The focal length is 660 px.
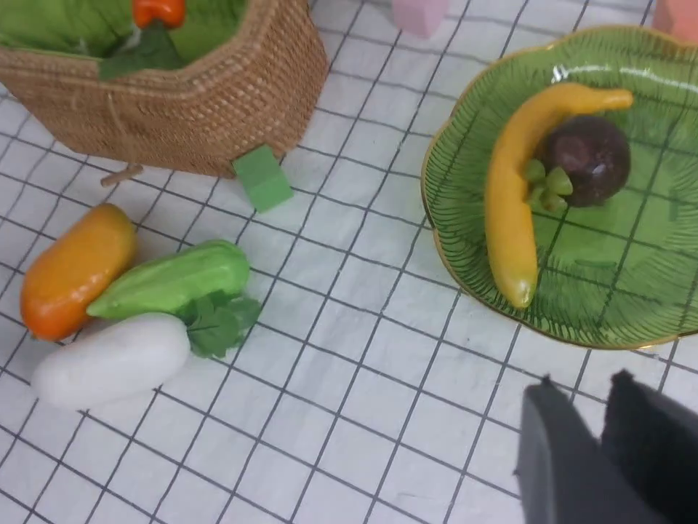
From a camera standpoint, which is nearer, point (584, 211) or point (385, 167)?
point (584, 211)

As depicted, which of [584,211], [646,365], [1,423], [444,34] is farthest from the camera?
[444,34]

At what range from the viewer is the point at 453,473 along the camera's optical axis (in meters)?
0.459

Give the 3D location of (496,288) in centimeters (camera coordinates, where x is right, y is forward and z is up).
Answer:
(11.0, 49.7, -2.0)

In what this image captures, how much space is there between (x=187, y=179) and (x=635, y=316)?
0.416 m

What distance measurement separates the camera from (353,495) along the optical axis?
0.469 meters

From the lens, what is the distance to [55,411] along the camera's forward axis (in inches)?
22.20

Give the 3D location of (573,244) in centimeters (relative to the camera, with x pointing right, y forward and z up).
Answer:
(17.1, 51.2, 1.4)

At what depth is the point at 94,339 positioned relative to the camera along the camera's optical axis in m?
0.510

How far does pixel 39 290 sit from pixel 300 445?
0.811ft

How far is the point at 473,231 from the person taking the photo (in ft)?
1.738

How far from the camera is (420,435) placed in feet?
1.564

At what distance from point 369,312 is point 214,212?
191 mm

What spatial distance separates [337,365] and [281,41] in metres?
0.259

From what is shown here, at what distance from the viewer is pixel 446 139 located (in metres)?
0.539

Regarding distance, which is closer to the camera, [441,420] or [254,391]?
[441,420]

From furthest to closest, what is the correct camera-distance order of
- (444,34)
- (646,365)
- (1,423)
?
1. (444,34)
2. (1,423)
3. (646,365)

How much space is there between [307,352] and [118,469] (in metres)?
0.179

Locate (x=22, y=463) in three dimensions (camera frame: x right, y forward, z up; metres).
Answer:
(-0.275, 0.547, -0.170)

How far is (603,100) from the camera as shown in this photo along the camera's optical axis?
1.679 ft

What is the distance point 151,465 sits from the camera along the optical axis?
520 millimetres

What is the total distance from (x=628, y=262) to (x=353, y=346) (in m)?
0.214

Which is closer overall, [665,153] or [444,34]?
[665,153]
